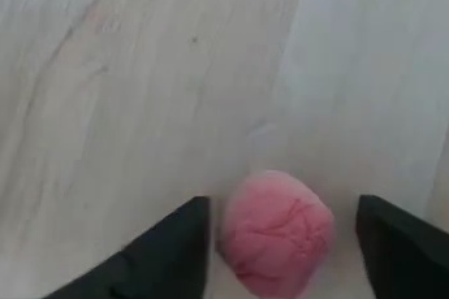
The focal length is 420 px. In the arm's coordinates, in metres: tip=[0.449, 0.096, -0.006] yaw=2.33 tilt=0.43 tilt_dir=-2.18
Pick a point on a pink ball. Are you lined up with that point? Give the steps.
Pink ball: at (276, 233)
Spot straight below the gripper: (288, 218)
Error right in the image ≈ -0.002 m
Error up in the image ≈ -0.001 m
Image right, in the arm's axes = (cos(yaw), sin(yaw)) = (cos(2.33), sin(2.33)) = (-0.688, 0.725)
Image up, in the arm's axes = (-sin(yaw), cos(yaw)) = (-0.725, -0.688)
Move = error right × image right + error up × image up = -0.002 × (-0.688, 0.725) + (-0.001) × (-0.725, -0.688) = (0.002, -0.001) m
Target = tip + move = (0.449, 0.096) + (0.002, -0.001) = (0.451, 0.095) m
Length of the move = √(0.002² + (-0.001)²) = 0.002 m
Lined up (within 0.02 m)? 0.002 < 0.02, so yes
